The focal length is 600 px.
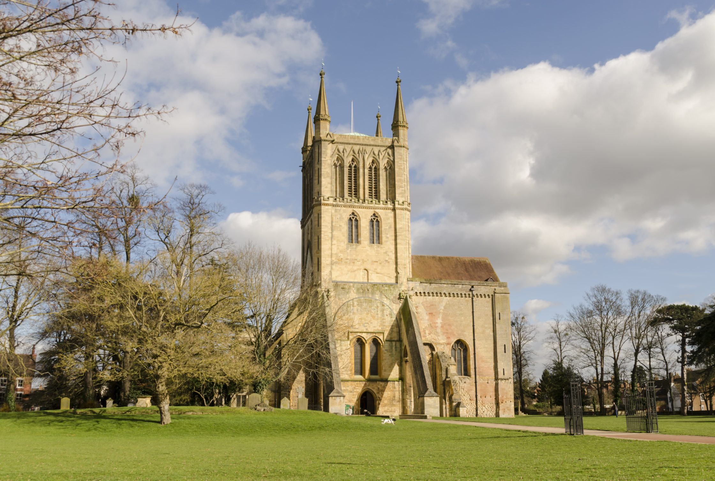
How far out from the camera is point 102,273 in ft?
25.4

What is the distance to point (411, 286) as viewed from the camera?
138 ft

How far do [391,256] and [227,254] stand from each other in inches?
468

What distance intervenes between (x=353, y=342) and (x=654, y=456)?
2805 centimetres

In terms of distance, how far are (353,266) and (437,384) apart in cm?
964

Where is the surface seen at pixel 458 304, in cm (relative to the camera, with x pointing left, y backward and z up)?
(-720, -4312, -460)

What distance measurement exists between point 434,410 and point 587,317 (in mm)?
23644

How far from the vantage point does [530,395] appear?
67.6 m

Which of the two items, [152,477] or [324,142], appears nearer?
[152,477]

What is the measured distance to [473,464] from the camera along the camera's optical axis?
1245cm

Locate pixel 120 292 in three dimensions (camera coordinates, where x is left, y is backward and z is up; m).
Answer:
(10.24, -26.09, -2.23)

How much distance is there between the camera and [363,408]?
3997 centimetres

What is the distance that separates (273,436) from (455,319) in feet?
71.6

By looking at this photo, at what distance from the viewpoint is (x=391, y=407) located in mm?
39062

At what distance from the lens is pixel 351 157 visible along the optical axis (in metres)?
43.3

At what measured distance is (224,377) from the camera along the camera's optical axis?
1105 inches

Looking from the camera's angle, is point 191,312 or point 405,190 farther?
point 405,190

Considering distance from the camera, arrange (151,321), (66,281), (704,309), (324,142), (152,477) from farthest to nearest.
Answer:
(704,309)
(324,142)
(151,321)
(152,477)
(66,281)

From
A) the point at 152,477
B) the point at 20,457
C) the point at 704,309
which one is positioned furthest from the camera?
the point at 704,309

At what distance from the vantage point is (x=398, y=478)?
1046 centimetres

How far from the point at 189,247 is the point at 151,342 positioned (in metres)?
10.3

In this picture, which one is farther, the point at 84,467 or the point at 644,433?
the point at 644,433

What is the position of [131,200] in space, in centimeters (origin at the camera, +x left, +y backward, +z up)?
(409, -1091, 73)
